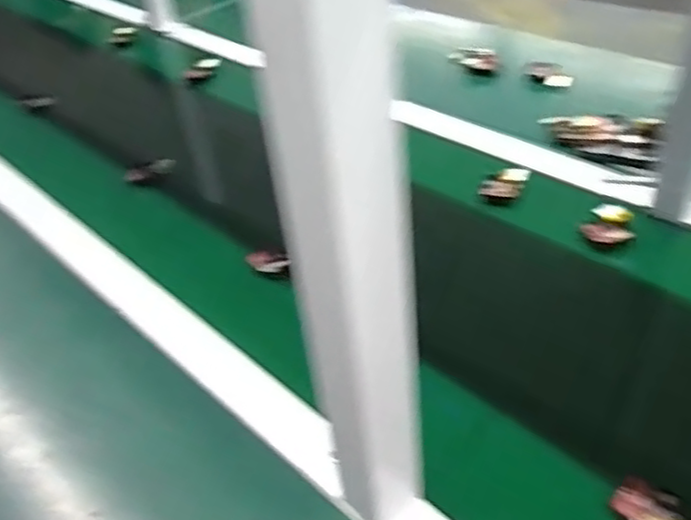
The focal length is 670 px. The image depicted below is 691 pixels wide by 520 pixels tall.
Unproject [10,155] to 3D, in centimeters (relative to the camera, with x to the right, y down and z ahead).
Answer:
(-52.0, -16.2, 103.3)

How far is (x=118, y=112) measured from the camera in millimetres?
1158

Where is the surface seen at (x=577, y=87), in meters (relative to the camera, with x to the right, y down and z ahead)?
(0.315, -0.234, 0.903)

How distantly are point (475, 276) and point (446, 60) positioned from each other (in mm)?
421

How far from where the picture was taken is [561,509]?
18.39 inches

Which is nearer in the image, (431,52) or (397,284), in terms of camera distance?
(397,284)

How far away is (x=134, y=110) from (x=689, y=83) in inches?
35.36

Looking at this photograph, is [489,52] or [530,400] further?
[489,52]

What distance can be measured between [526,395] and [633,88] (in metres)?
0.489

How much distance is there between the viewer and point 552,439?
24.79 inches

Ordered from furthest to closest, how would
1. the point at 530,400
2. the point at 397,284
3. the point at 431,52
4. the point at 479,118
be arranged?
the point at 431,52 → the point at 479,118 → the point at 530,400 → the point at 397,284

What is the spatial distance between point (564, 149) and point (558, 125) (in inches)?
1.66

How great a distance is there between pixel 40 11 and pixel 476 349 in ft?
5.757

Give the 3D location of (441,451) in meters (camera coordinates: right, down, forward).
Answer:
(0.073, 0.145, 0.504)

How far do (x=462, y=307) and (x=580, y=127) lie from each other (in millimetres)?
287

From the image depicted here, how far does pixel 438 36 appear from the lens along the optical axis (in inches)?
41.15

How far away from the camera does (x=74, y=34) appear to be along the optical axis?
201.5 centimetres

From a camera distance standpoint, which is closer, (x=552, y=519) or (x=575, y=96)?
(x=552, y=519)

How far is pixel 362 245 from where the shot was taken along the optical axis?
295 millimetres

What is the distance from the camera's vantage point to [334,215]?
0.911ft

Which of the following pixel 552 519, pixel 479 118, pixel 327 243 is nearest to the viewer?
pixel 327 243

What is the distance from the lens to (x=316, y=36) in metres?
0.231

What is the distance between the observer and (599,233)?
652 millimetres
